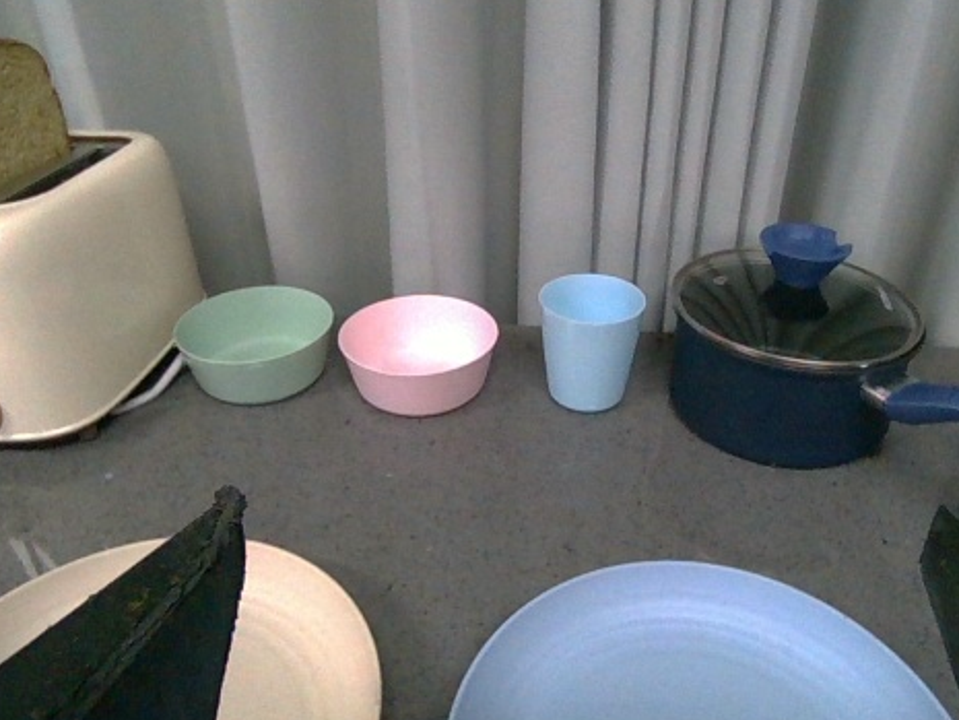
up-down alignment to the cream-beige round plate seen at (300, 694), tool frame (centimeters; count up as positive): -26.1
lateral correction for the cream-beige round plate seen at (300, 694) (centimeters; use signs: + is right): -10.6
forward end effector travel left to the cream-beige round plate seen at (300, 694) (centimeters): 17.1
